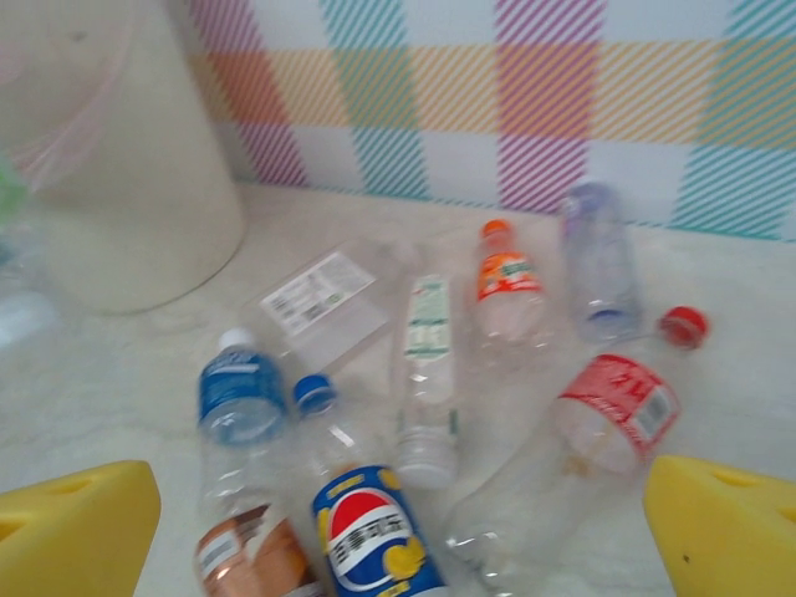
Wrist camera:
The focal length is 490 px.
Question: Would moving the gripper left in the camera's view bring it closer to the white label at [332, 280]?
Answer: yes

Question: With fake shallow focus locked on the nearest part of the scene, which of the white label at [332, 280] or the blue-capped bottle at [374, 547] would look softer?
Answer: the white label

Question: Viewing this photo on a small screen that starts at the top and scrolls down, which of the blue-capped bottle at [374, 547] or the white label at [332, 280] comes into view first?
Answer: the white label

